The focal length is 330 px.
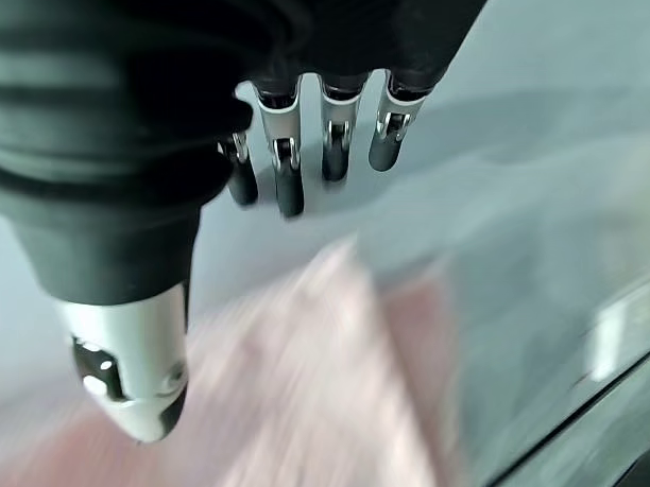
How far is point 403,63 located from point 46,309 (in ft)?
0.629

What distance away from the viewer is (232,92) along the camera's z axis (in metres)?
0.062

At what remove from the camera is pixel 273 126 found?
0.511 ft

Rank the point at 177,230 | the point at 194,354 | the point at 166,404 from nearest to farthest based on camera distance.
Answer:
1. the point at 177,230
2. the point at 166,404
3. the point at 194,354

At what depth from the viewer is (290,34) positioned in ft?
0.224

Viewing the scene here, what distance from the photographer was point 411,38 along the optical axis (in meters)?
0.086

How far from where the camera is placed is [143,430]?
90 mm

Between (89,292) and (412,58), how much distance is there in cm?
9.6

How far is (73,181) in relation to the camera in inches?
2.13

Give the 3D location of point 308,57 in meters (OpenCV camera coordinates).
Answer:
(-0.004, -0.043, 0.081)

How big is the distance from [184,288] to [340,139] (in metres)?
0.129

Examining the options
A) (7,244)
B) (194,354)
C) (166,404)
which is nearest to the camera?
(166,404)

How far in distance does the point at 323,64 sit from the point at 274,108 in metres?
0.066

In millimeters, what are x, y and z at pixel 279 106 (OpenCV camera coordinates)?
(-19, -58, 145)

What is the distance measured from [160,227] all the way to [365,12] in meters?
0.060

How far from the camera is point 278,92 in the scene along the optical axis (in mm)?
130

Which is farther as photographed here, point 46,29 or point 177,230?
point 177,230

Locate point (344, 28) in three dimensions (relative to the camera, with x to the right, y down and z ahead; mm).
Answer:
(4, -46, 75)

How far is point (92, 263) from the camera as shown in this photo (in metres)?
0.059

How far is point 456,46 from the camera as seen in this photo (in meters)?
0.097

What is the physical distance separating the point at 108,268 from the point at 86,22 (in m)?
0.039

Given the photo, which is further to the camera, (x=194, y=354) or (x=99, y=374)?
(x=194, y=354)

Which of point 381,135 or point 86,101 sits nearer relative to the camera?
point 86,101
